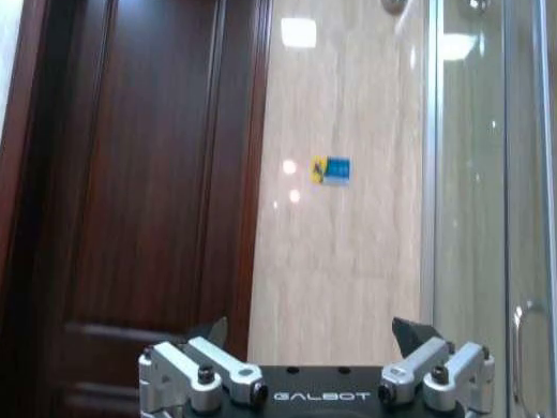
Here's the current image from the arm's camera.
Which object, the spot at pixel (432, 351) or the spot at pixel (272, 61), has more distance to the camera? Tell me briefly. The spot at pixel (272, 61) is more distant.
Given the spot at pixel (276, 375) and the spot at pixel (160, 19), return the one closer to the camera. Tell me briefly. That's the spot at pixel (276, 375).
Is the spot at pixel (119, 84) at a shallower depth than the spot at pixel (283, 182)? No
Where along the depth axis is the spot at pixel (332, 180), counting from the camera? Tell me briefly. Its depth is about 1061 mm.
